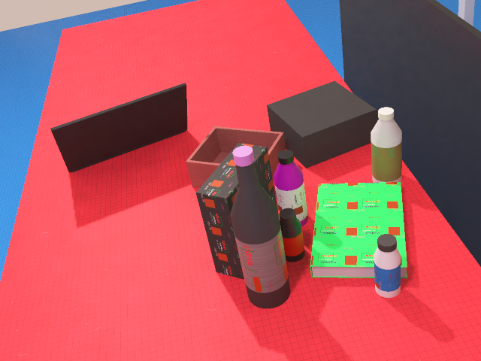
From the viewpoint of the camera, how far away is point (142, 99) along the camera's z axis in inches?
52.53

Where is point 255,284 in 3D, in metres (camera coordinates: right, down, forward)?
(0.026, 0.174, 0.976)

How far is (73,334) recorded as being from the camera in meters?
1.03

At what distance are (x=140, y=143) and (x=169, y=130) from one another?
0.262 ft

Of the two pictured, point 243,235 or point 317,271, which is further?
point 317,271

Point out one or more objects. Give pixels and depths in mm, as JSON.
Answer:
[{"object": "bottle", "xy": [291, 235], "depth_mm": 1050}, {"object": "book", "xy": [355, 228], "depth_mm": 1094}]

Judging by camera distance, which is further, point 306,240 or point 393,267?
point 306,240

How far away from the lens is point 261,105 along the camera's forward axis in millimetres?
1591

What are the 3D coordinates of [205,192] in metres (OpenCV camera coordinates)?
(-0.059, 0.020, 0.984)

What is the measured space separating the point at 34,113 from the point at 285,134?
285.9 cm

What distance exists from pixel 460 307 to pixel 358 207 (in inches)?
11.05

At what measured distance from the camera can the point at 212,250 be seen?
1.06m

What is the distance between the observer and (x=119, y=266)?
3.786ft

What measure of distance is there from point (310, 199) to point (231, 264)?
259mm

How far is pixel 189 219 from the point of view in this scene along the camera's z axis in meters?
1.24

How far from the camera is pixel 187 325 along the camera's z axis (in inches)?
39.55

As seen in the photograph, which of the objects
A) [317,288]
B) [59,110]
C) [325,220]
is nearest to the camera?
[317,288]

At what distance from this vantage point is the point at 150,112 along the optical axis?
139.3cm
